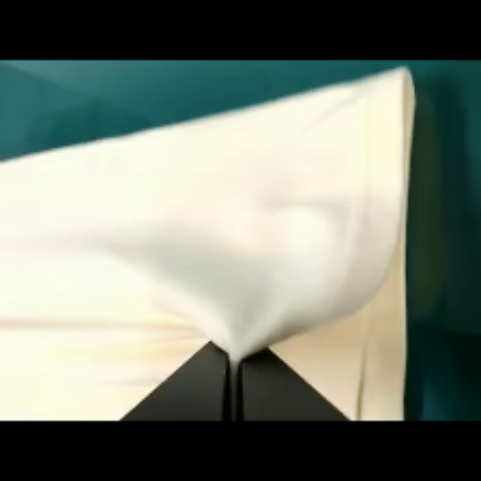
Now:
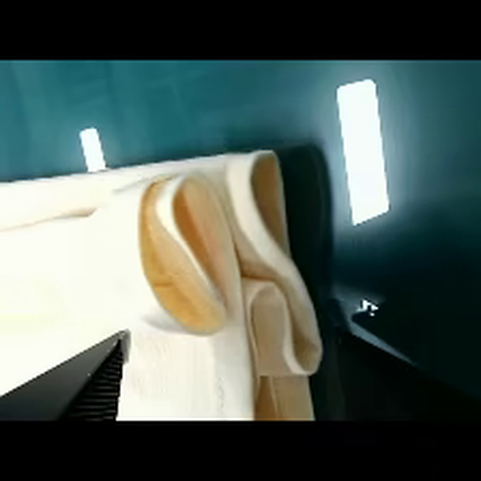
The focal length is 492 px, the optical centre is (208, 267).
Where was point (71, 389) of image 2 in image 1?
on the gripper
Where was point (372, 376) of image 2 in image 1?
on the gripper
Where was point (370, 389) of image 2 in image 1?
on the gripper
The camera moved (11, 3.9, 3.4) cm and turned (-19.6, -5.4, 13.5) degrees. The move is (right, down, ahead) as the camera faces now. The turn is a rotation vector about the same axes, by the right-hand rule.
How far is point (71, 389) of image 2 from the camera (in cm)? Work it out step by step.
Match in image 1: it moves with the camera, so can't triangulate
Depth by eye ≈ 12.1 cm
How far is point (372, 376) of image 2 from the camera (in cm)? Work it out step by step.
Match in image 1: it moves with the camera, so can't triangulate
Depth by eye ≈ 13.3 cm
